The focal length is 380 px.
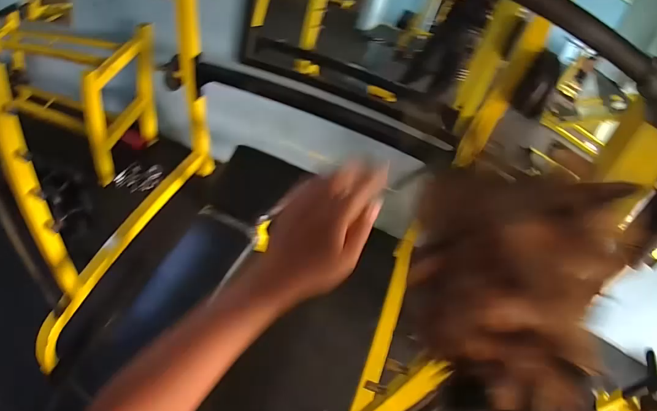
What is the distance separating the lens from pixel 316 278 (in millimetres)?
360

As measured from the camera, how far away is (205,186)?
180.1 cm

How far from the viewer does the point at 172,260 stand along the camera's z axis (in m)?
1.172

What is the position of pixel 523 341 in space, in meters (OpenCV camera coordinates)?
(0.110, 0.072, 0.182)

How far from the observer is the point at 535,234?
0.150 m

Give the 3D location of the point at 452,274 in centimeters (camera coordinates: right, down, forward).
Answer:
(6.6, 3.5, 19.3)

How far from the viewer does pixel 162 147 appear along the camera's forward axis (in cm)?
218.7

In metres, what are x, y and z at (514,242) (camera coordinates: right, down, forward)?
(0.084, 0.015, 0.156)

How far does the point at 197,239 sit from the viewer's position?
1229 millimetres

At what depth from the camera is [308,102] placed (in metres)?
1.697

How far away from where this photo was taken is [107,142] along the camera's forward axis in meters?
1.719

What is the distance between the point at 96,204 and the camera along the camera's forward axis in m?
1.659
